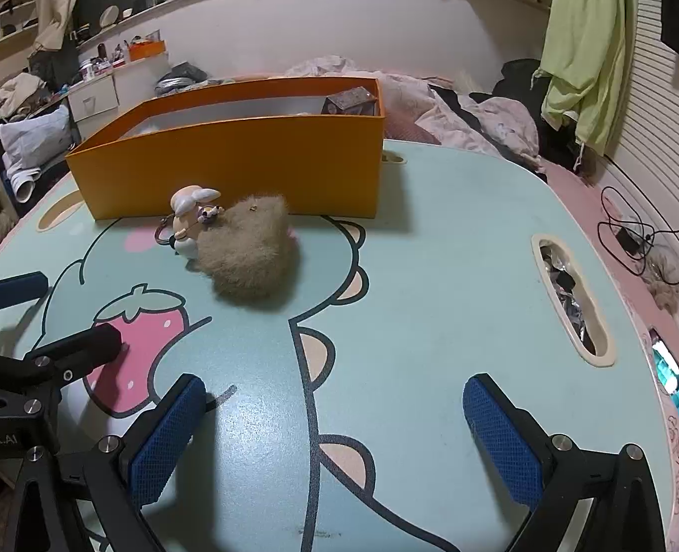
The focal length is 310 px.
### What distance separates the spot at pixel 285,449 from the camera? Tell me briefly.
0.093 m.

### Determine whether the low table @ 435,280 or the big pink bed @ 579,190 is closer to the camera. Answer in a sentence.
I'd say the low table.

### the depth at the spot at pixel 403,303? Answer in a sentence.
I'd say 0.141 m.

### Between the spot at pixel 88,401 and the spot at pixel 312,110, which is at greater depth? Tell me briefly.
Farther: the spot at pixel 312,110

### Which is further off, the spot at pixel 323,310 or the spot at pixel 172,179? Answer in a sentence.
The farther one is the spot at pixel 172,179.

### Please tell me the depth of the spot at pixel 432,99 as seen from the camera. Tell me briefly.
Depth: 0.552 m.

